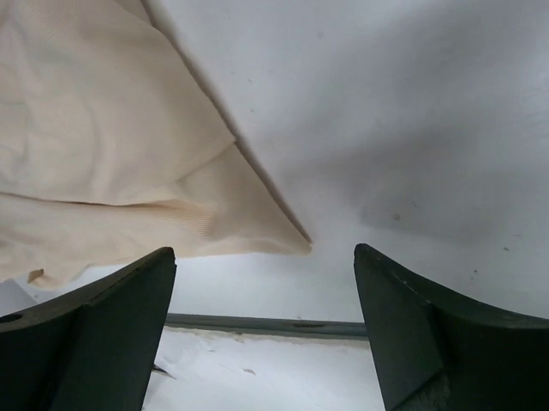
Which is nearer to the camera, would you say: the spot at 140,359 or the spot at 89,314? The spot at 89,314.
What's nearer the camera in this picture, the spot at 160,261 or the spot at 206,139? The spot at 160,261.
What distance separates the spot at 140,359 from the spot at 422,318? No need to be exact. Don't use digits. Nine centimetres.
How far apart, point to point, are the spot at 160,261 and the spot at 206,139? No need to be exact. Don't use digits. Six centimetres.
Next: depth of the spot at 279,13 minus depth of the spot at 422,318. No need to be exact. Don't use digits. Four centimetres.
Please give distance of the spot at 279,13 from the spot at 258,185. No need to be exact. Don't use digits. Eight centimetres.
